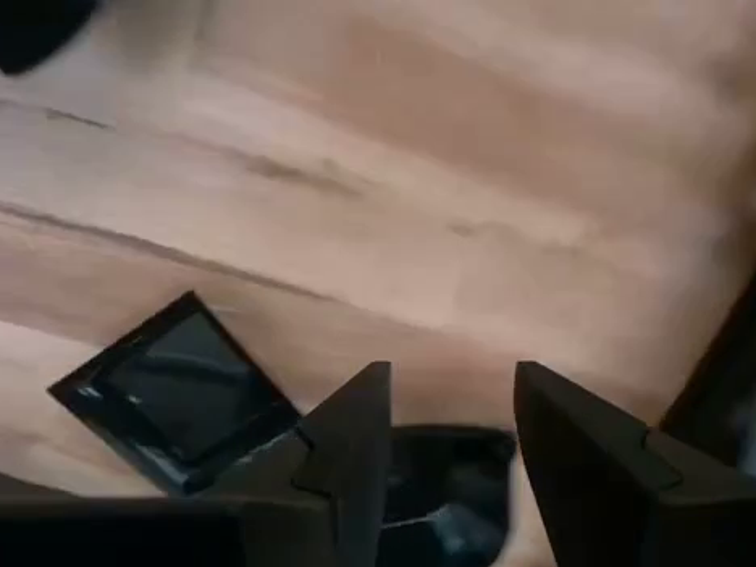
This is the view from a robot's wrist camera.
In the wrist camera view, aligning the jaws with the square plate located at x=183, y=388 takes a move of 9.1 cm to the left and 4.2 cm down.
Looking through the wrist camera, the vertical separation between the gripper's forward line and the darker plate located at x=440, y=475 is 8.7 cm down.
In camera coordinates, the square plate located at x=183, y=388 has a depth of 18.5 cm.
